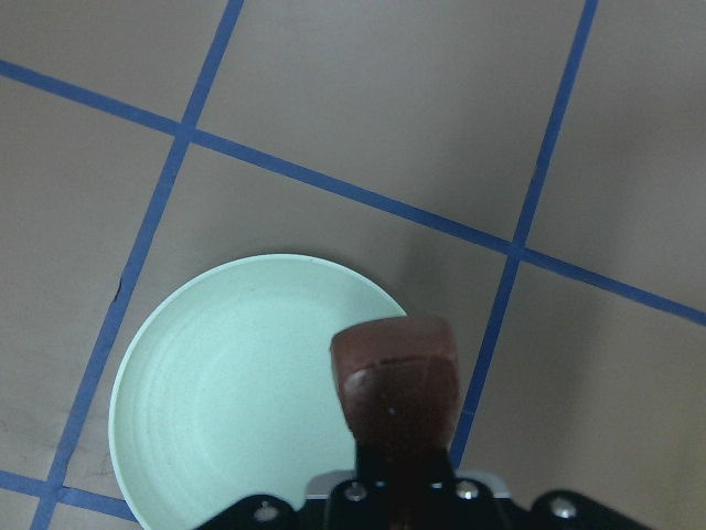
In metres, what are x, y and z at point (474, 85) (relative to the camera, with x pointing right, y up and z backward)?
(0.084, 0.127, -0.364)

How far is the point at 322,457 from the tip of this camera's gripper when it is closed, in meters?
0.189

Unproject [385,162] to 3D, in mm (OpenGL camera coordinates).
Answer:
(19, 70, -353)

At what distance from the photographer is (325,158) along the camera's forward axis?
347mm

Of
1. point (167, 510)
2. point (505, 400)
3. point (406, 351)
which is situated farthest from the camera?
point (505, 400)

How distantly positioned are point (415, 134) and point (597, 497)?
28.8 centimetres

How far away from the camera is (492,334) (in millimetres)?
357

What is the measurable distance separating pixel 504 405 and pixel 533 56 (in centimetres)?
25.2

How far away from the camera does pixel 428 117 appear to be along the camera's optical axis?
0.359m

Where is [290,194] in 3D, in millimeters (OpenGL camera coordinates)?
(-45, 46, -343)

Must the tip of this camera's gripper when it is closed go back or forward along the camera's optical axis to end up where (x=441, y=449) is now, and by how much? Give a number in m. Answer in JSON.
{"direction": "back", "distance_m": 0.022}

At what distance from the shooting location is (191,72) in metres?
0.339

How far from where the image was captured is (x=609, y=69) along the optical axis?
37.9cm

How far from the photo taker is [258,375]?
13.01 inches

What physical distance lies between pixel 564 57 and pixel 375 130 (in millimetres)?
153

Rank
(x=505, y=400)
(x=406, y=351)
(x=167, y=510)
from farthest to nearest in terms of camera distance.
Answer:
(x=505, y=400), (x=167, y=510), (x=406, y=351)

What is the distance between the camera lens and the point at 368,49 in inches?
13.99

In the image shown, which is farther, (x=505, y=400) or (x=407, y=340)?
(x=505, y=400)

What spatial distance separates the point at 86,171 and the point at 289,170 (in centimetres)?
12.9

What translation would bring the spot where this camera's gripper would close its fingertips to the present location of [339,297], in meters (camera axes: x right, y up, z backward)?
(-0.024, 0.037, -0.173)

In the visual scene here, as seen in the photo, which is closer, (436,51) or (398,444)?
(398,444)

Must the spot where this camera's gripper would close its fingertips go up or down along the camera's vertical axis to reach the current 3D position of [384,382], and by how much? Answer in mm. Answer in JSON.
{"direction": "up", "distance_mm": 28}

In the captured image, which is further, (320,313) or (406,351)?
(320,313)

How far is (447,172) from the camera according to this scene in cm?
35.8

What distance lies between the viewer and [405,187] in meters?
0.354

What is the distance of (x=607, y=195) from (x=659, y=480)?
21.1cm

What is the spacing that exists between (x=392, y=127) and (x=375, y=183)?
0.136 feet
